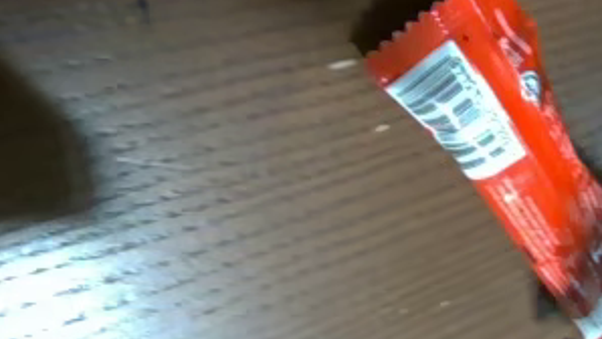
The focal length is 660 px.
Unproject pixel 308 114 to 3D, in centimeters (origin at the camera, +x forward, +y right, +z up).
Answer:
(12.5, 0.2, 1.1)

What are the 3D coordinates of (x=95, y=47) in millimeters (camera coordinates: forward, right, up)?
(103, -30, 18)

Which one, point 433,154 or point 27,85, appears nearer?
point 27,85

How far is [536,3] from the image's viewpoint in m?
0.142

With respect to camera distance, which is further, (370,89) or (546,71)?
(546,71)

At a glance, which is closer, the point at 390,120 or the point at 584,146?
the point at 390,120

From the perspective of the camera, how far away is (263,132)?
0.122 meters

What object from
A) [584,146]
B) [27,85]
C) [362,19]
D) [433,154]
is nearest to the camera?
[27,85]

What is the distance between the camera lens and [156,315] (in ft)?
0.418

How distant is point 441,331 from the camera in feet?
0.567

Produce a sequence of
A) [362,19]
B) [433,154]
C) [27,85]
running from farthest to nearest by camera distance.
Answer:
[433,154]
[362,19]
[27,85]

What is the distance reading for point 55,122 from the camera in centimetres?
10.5

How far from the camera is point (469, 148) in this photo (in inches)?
5.33

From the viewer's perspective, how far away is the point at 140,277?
12.3 cm

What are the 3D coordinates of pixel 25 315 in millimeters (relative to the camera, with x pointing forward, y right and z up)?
(115, -45, -24)

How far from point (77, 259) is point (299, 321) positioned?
0.052 meters

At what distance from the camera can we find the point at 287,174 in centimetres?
12.9

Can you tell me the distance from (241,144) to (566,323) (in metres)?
0.139

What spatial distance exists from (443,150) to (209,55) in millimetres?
61

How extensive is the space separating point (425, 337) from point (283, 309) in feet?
0.158

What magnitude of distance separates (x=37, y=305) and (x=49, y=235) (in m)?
0.013

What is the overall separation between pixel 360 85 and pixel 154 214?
0.045m

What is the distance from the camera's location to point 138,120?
0.110m
